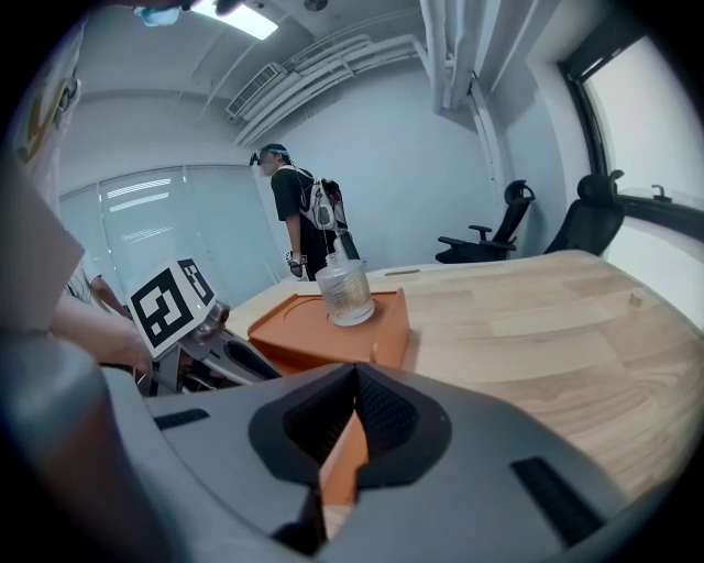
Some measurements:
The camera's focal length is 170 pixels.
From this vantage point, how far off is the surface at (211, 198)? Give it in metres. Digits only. 1.609
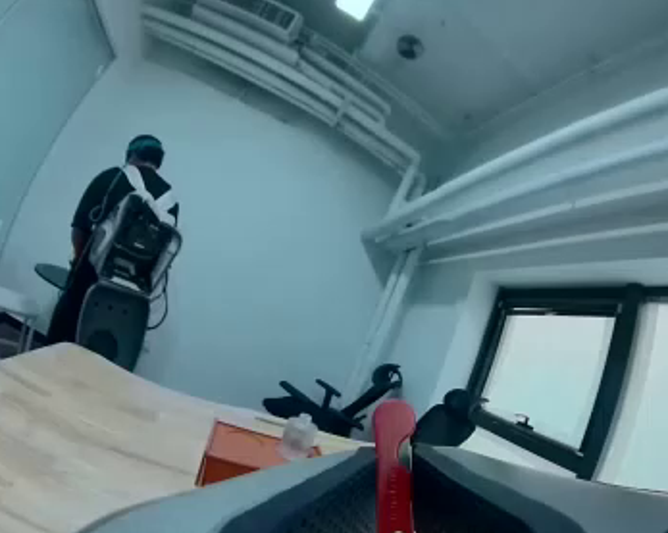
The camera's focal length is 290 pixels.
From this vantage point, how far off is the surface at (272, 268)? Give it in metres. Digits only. 2.378
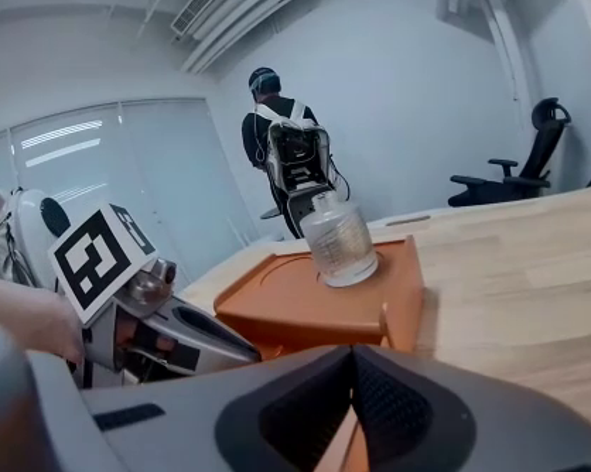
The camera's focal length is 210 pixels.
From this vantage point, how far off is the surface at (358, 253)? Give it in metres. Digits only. 0.200
